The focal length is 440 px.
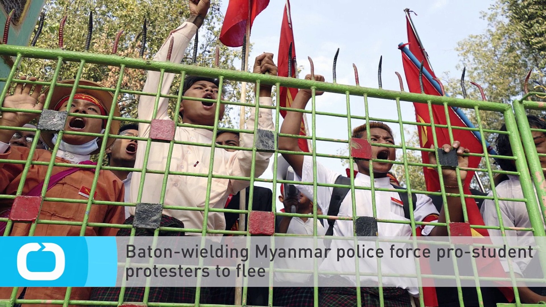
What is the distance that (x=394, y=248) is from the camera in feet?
7.57

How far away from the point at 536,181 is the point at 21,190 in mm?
2245

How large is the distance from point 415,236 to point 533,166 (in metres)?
0.76

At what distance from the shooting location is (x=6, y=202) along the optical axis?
7.45 ft

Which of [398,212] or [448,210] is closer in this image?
[448,210]

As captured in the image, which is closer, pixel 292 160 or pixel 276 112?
pixel 276 112

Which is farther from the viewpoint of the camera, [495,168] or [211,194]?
[495,168]

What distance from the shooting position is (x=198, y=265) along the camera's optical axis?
5.56 feet

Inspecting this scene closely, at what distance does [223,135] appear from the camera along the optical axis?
402 cm

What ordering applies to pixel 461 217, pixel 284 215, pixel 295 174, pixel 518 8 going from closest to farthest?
pixel 284 215 → pixel 461 217 → pixel 295 174 → pixel 518 8

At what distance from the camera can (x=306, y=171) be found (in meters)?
2.66

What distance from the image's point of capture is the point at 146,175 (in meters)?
2.36

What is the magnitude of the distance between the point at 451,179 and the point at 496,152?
5.35 ft

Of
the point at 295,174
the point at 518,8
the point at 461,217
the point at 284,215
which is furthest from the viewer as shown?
the point at 518,8

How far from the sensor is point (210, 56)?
1078cm

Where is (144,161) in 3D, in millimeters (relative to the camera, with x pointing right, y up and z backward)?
(-523, -34, -1769)

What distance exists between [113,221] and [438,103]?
181 centimetres

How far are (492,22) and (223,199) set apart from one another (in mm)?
13890

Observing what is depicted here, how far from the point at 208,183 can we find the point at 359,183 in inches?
58.5

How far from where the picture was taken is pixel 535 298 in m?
2.53

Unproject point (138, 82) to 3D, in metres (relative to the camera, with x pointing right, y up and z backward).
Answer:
(-2.82, 1.50, -9.12)

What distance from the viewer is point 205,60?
1054cm

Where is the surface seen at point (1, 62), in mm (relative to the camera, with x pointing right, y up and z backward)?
(-1383, 463, -2221)
